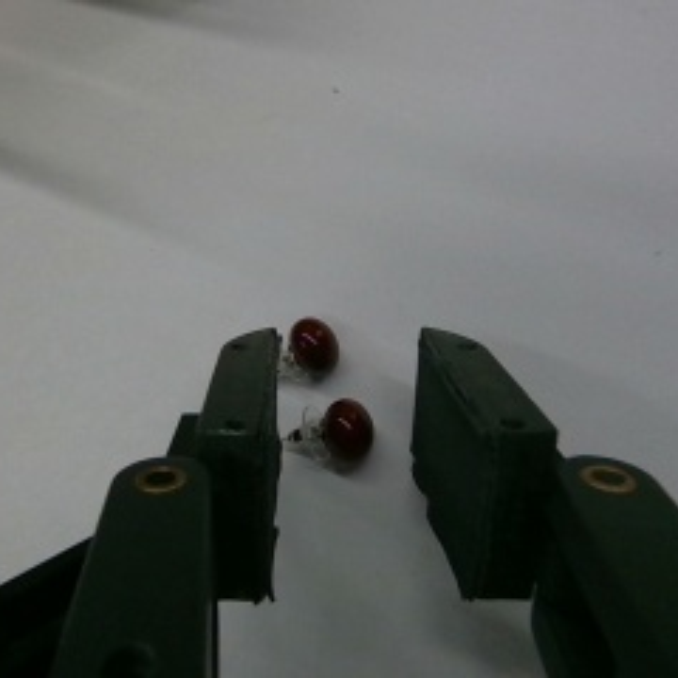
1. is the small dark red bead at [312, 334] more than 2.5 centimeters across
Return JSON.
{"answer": false}
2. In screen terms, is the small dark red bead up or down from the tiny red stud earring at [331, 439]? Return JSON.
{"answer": "up"}
